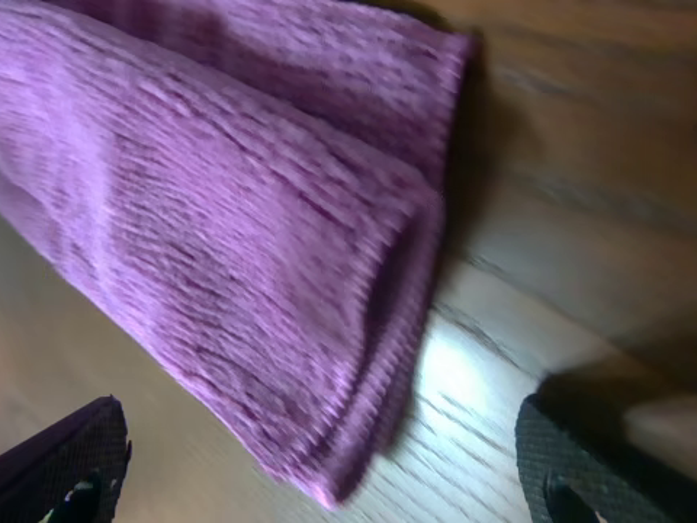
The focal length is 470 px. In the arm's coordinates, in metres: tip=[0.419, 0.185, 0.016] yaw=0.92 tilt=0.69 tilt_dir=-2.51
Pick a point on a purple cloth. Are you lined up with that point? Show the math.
Purple cloth: at (206, 151)
Where the gripper would land if lowered straight down: (363, 397)
Offset right in the image ≈ -0.042 m
Offset up in the image ≈ 0.053 m
Image right, in the arm's axes = (cos(yaw), sin(yaw)) = (cos(0.92), sin(0.92)) = (0.606, 0.796)
Image up, in the arm's axes = (-sin(yaw), cos(yaw)) = (-0.796, 0.606)
Move = offset right × image right + offset up × image up = -0.042 × (0.606, 0.796) + 0.053 × (-0.796, 0.606) = (-0.068, -0.001) m
Goal = tip + move = (0.419, 0.185) + (-0.068, -0.001) = (0.351, 0.184) m
Length of the move = √((-0.068)² + (-0.001)²) = 0.068 m
Lined up (within 0.02 m)? 0.068 ≥ 0.02, so no
